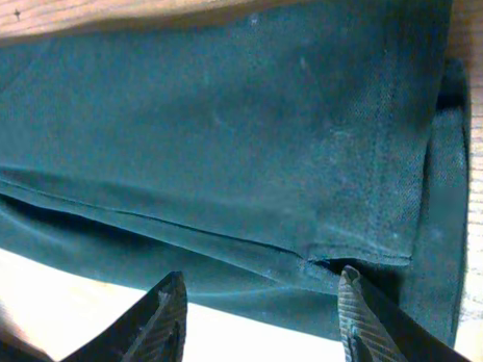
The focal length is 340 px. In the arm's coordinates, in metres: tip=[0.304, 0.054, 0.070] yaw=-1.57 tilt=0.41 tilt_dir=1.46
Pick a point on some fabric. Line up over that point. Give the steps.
Fabric: pixel (234, 153)
Spot straight below the gripper: (320, 198)
Offset right in the picture ≈ -0.045 m
Offset up in the picture ≈ 0.014 m
Picture right, in the arm's axes = (cos(yaw), sin(yaw)) = (cos(-1.57), sin(-1.57)) = (0.001, -1.000)
Picture up, in the arm's axes = (-sin(yaw), cos(yaw)) = (1.000, 0.001)
Move = offset right · picture right + offset up · picture up = -0.045 · (0.001, -1.000) + 0.014 · (1.000, 0.001) = (0.014, 0.045) m
Target = tip + move = (0.304, 0.054) + (0.014, 0.045) = (0.318, 0.099) m
Distance to move = √(0.014² + 0.045²) = 0.047 m
Lined up before the move (within 0.02 m)? 0.047 ≥ 0.02, so no
